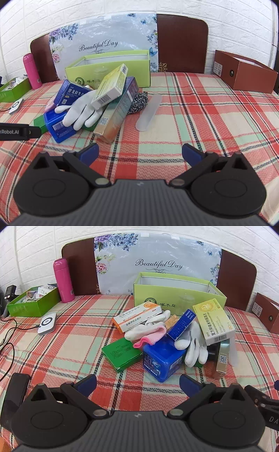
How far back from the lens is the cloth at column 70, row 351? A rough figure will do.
272mm.
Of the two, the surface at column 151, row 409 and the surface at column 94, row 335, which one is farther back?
The surface at column 94, row 335.
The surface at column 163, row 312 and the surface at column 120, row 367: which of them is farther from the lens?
The surface at column 163, row 312.
